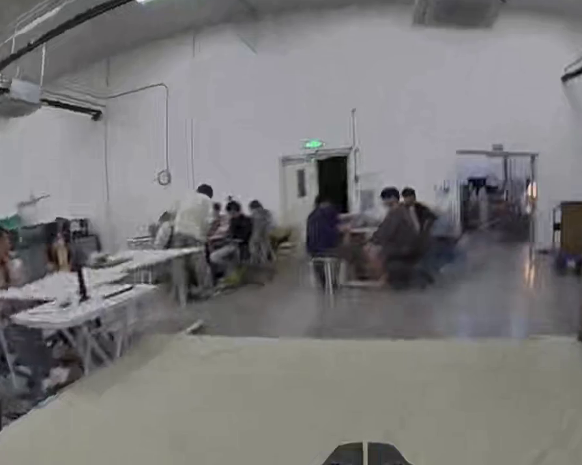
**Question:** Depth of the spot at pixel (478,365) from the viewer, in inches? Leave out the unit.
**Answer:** 43.3

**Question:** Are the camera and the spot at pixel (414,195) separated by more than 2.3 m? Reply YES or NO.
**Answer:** YES

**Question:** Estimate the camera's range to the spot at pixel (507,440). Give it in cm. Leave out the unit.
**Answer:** 67.0

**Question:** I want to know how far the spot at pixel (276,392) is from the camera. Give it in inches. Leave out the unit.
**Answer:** 42.8

